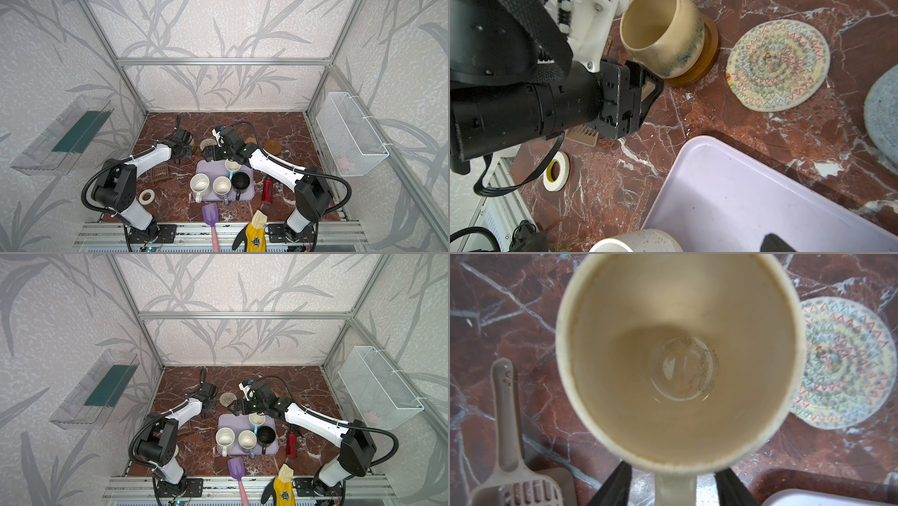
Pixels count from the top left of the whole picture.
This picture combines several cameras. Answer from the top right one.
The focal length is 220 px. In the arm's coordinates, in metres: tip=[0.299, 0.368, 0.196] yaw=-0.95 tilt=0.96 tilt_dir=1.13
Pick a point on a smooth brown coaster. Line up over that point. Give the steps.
Smooth brown coaster: pixel (709, 53)
Going straight down, the gripper lands at: (742, 216)
Offset right in the image ≈ -0.014 m
Offset up in the image ≈ 0.191 m
Image right, in the arm's axes = (cos(yaw), sin(yaw)) = (cos(-0.95), sin(-0.95)) = (0.582, -0.813)
Image up, in the arm's axes = (-sin(yaw), cos(yaw)) = (0.813, 0.582)
Move = offset right × image right + offset up × image up = -0.014 × (0.582, -0.813) + 0.191 × (0.813, 0.582) = (0.147, 0.123) m
Goal = tip + move = (0.299, 0.368) + (0.147, 0.123) = (0.446, 0.491) m
Length of the move = √(0.147² + 0.123²) = 0.192 m
Lined up to begin with (within 0.02 m)? 0.192 ≥ 0.02, so no
